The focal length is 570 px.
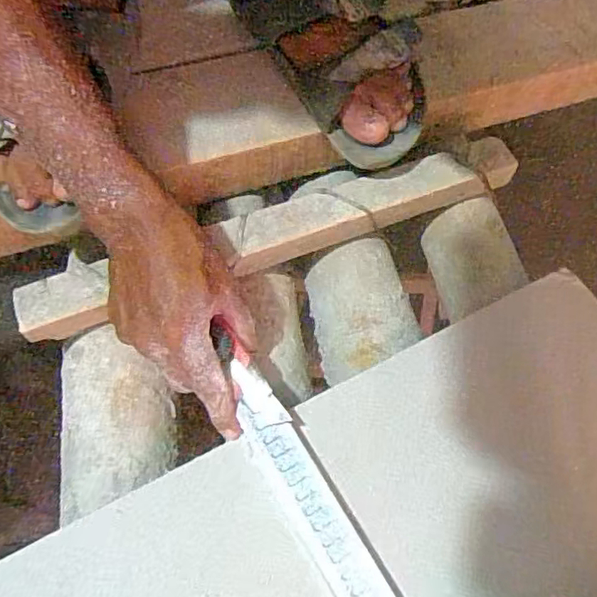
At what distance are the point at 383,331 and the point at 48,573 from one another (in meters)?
0.264

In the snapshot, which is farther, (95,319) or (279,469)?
(95,319)

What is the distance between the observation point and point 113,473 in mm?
387

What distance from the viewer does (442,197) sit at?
0.489 m

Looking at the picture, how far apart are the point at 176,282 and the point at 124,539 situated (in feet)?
0.525

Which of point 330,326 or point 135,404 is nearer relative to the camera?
point 135,404

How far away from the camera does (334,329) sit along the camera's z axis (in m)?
0.459

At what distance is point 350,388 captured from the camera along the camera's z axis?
408 mm

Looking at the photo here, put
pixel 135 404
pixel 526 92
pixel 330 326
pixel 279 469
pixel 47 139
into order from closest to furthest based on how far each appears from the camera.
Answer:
pixel 47 139 < pixel 279 469 < pixel 135 404 < pixel 330 326 < pixel 526 92

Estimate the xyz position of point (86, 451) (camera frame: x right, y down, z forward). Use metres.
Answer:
(-0.140, 0.101, 0.398)

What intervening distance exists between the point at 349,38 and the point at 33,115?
0.824 ft

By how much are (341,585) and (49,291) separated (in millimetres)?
274

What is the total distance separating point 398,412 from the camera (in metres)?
0.397

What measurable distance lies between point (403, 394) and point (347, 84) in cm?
24.4

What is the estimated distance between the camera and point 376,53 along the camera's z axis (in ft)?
1.490

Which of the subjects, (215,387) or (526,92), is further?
(526,92)

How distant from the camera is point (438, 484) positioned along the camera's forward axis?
0.374m

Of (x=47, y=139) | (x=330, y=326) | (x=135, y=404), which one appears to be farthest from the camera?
(x=330, y=326)

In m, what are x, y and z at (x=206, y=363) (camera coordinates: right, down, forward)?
(-0.056, 0.039, 0.360)

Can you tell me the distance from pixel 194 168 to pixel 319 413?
214 millimetres

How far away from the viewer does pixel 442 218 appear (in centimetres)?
50.0

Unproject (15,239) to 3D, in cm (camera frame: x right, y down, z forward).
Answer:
(-22.2, -4.8, 46.3)

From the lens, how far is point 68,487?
394 mm
